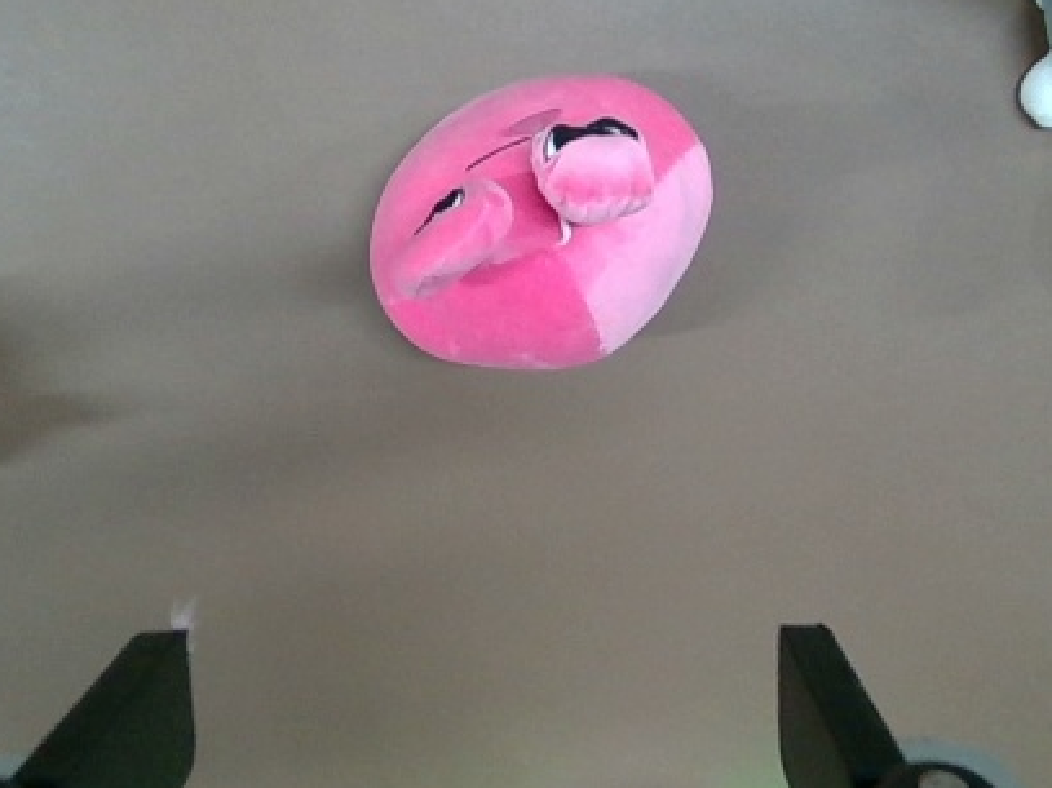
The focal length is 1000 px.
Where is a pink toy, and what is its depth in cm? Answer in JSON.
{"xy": [541, 220], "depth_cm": 45.0}
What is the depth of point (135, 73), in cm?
59.3
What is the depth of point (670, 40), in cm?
58.2
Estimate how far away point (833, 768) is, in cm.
11.9
